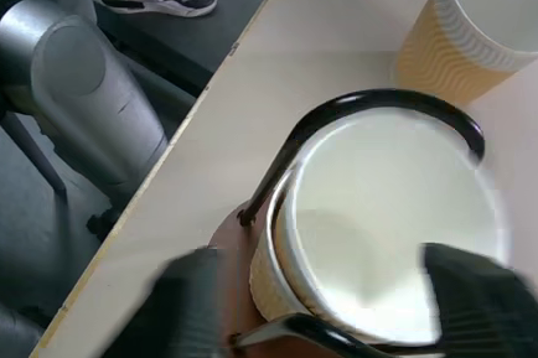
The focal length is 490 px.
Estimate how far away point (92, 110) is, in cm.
41.2
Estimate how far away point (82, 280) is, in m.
0.236
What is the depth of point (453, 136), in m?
0.156
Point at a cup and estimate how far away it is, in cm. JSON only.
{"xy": [495, 14], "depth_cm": 27.6}
